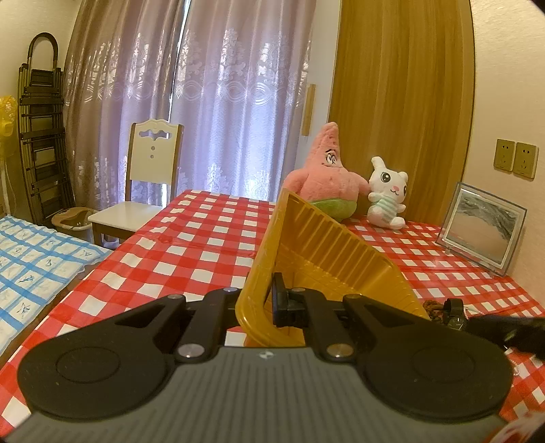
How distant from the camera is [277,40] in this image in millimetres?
1256

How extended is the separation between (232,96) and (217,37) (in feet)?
1.369

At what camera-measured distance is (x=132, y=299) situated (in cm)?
25.6

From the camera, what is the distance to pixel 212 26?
1.244 metres

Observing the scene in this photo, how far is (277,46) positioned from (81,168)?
1657 millimetres

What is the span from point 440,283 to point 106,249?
102.9 cm

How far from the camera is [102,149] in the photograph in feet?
4.880

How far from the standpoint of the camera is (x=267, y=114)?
1.428m

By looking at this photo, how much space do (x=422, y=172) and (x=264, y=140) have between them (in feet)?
3.308

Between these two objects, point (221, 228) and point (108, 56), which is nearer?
point (221, 228)

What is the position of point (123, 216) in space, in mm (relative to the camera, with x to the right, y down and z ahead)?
(-802, 7, 1268)

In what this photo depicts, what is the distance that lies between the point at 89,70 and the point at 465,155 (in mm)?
2259

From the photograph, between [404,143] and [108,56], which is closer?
[404,143]

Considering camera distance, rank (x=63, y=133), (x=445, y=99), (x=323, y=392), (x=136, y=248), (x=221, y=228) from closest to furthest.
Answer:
(x=323, y=392) → (x=136, y=248) → (x=221, y=228) → (x=445, y=99) → (x=63, y=133)

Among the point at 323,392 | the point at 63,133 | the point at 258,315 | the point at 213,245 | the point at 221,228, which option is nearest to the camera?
the point at 323,392

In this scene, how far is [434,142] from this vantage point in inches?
24.87

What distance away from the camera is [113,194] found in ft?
5.225

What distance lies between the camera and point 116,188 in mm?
1576

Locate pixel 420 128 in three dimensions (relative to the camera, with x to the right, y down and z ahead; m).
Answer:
(0.459, -0.259, 0.622)

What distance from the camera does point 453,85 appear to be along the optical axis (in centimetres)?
56.1

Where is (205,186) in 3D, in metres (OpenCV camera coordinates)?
(-0.379, -0.181, 1.564)

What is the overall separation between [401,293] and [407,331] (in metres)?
0.246
